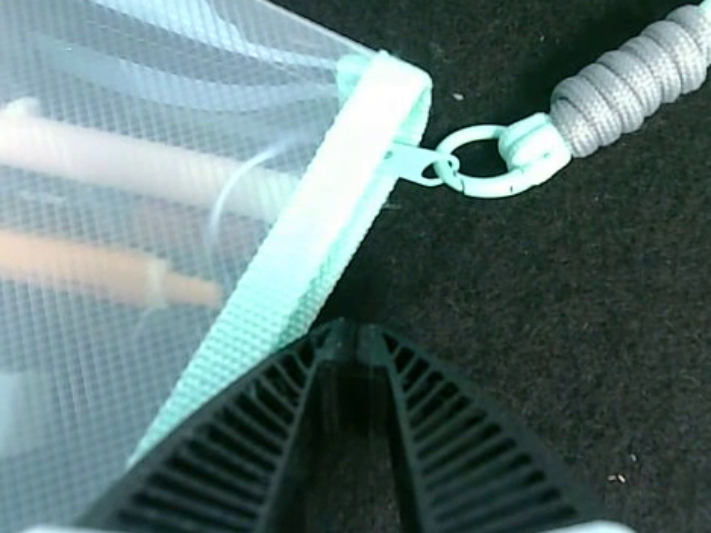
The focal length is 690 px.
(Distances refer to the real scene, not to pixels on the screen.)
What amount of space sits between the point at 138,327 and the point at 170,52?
0.215 feet

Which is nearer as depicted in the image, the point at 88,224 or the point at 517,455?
the point at 517,455

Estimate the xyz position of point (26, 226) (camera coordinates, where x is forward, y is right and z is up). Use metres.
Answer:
(0.161, -0.075, 0.009)

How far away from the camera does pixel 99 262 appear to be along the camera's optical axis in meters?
0.159

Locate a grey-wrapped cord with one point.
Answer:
[640,79]

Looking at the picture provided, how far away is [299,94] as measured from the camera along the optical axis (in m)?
0.161

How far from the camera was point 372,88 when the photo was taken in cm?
14.2

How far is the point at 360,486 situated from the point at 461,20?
0.386ft

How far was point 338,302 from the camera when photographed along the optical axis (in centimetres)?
16.8

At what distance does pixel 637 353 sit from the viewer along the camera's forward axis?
0.532 ft

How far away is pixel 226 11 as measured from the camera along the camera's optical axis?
164 mm

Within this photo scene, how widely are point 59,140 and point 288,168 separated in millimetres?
54

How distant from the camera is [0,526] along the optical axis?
0.150 m

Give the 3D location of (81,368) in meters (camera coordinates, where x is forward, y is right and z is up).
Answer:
(0.156, -0.060, -0.022)

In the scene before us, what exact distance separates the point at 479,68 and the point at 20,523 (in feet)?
0.482

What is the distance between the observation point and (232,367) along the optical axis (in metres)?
0.135

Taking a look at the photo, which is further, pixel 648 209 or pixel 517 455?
pixel 648 209
